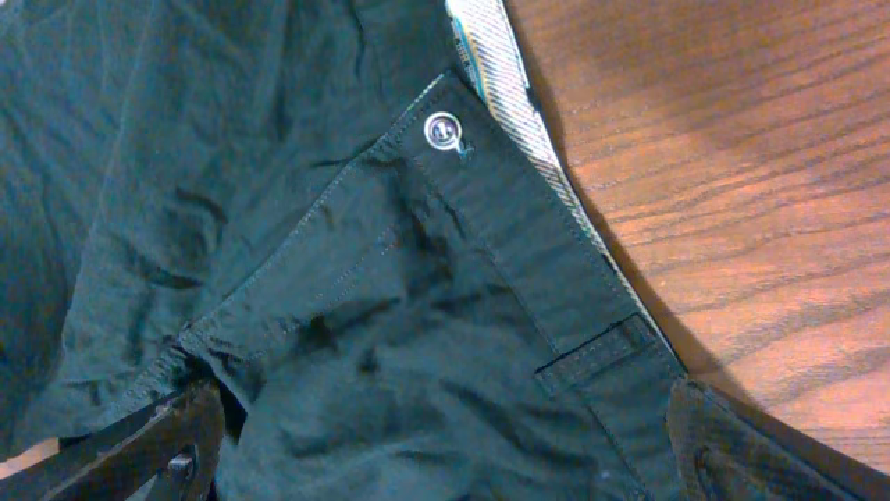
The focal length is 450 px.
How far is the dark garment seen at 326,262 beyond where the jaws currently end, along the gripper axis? roughly 0.137 metres
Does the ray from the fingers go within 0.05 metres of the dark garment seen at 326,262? no
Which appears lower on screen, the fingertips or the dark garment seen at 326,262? the fingertips
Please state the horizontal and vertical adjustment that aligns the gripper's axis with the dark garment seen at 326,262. 0.060 metres left / 0.032 metres down
